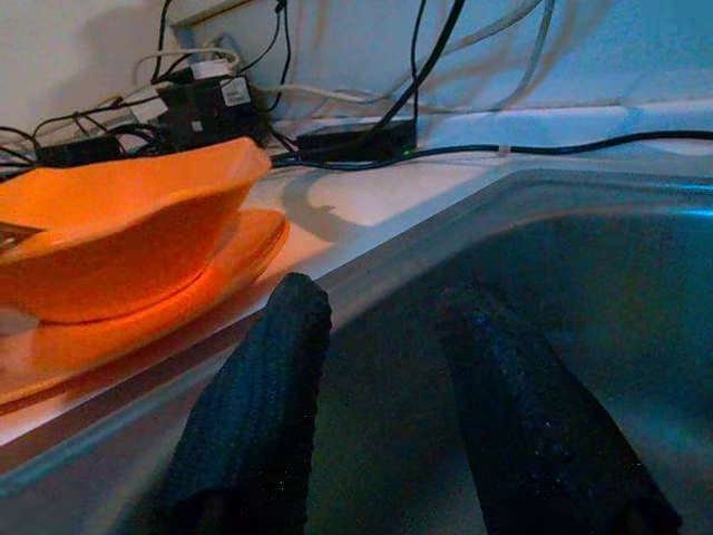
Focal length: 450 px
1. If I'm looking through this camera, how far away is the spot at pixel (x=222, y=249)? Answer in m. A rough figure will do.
Its depth is about 0.27 m.
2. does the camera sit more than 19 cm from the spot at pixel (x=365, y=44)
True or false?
true
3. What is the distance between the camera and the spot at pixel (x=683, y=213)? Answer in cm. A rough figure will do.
26 cm.
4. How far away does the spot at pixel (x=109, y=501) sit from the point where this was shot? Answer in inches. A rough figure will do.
Around 5 in.
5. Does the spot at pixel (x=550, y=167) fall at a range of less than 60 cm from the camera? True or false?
true
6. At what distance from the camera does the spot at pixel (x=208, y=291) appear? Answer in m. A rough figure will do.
Around 0.22 m.
